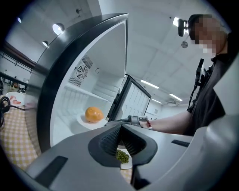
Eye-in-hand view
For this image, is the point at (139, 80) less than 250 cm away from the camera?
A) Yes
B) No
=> B
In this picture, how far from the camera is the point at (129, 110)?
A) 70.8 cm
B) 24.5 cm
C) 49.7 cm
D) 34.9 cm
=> C
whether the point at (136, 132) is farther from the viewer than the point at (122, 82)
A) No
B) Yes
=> A
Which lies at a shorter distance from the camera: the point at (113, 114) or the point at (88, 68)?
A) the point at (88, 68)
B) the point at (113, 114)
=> A
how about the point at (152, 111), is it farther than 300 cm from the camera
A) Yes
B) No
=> A
